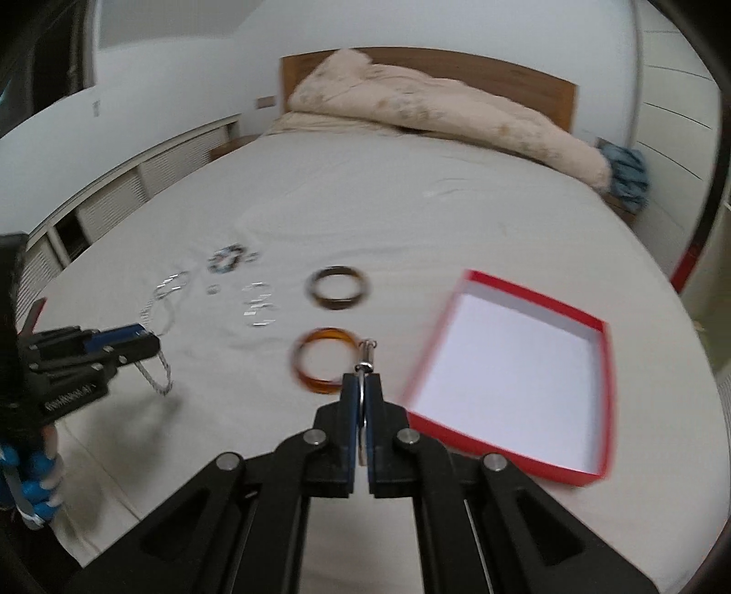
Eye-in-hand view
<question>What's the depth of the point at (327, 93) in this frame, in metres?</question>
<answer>The point at (327, 93) sits about 1.105 metres away.</answer>
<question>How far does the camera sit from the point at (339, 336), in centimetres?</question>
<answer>Looks like 30.0 centimetres.</answer>
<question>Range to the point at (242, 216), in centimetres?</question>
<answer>The depth is 52.1 centimetres.</answer>
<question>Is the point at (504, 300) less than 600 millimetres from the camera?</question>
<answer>Yes</answer>
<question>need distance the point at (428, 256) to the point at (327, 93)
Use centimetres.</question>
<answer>Somewhere around 125.0 centimetres.</answer>
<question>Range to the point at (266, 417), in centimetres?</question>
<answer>It's 23.4 centimetres away.</answer>
